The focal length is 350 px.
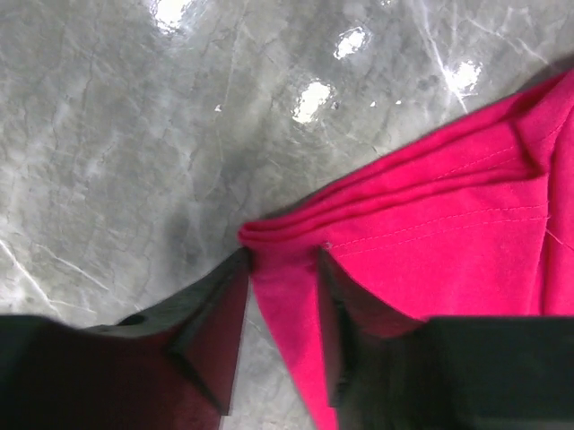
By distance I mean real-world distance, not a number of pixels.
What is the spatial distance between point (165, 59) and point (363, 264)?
0.112 m

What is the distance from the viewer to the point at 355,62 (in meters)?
0.133

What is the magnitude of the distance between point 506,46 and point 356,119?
6.7 cm

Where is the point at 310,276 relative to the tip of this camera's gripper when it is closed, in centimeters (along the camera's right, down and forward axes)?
(1.3, 0.9, 0.5)

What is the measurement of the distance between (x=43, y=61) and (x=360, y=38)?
0.362 ft

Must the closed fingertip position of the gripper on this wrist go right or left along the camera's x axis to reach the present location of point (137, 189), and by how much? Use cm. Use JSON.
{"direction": "left", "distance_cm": 5.5}

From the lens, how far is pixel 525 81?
14.6 cm

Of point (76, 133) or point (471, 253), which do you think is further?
point (471, 253)

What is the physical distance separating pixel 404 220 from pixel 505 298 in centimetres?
7.0

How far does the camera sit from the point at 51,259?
0.455 feet

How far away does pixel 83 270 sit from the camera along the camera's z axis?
0.142 m

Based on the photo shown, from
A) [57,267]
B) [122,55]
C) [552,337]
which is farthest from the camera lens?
[57,267]

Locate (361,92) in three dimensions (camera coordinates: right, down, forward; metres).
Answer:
(0.026, -0.047, 0.137)

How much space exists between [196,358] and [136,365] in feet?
0.082

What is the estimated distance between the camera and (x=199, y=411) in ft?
0.254

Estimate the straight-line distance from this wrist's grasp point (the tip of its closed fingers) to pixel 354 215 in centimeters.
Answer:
3.5

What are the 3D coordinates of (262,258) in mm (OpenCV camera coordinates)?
(-13, 19, 148)

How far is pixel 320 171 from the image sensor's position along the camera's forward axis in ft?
0.475

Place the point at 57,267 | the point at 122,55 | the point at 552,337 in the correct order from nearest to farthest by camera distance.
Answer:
1. the point at 552,337
2. the point at 122,55
3. the point at 57,267

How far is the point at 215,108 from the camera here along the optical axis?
0.130 m

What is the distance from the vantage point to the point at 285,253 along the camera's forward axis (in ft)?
0.486

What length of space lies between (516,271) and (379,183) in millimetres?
82

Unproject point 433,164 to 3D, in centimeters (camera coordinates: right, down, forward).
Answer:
(5.8, -2.0, 14.7)

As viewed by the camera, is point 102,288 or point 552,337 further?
point 102,288

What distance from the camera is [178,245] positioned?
14.5 centimetres

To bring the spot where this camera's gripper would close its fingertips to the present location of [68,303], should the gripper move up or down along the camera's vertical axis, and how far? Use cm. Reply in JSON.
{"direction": "down", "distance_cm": 1.9}

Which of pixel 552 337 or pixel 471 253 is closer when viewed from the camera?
pixel 552 337
